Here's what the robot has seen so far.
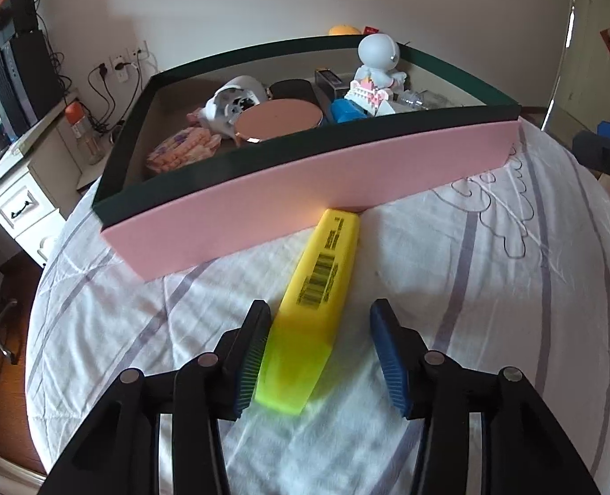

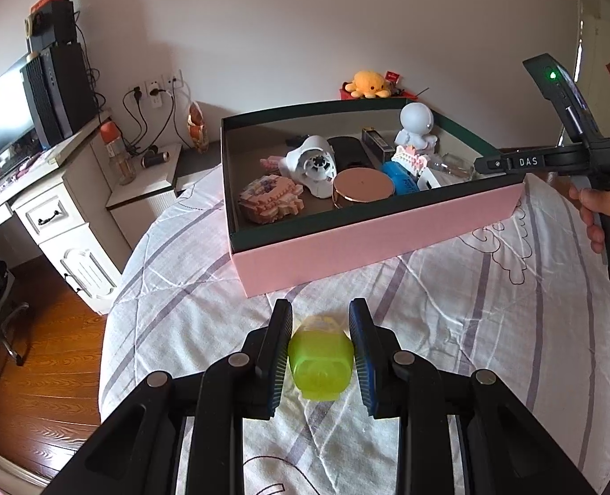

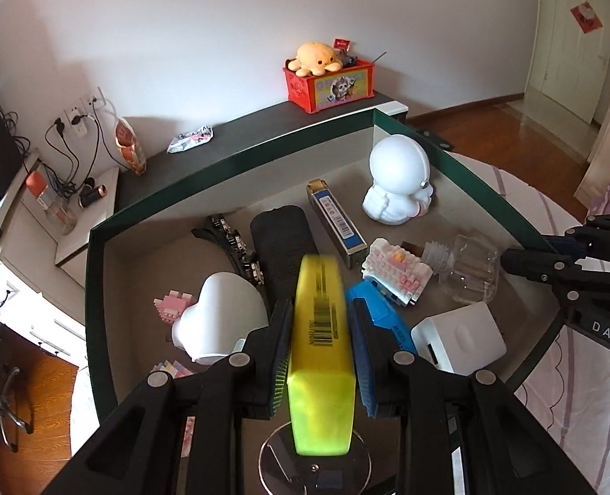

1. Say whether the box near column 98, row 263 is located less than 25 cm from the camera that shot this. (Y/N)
Y.
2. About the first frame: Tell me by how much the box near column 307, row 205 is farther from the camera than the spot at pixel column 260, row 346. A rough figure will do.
4 cm.
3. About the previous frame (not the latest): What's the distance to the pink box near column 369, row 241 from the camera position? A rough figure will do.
19 cm.
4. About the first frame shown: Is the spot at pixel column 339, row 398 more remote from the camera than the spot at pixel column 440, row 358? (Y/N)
Y.
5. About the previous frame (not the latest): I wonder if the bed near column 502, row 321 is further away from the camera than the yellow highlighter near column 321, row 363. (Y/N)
Y.
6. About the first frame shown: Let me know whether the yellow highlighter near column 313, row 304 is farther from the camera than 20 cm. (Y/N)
N.
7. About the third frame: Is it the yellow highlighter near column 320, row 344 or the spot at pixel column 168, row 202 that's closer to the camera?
The yellow highlighter near column 320, row 344.
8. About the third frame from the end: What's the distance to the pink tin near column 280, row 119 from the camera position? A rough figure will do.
13 cm.
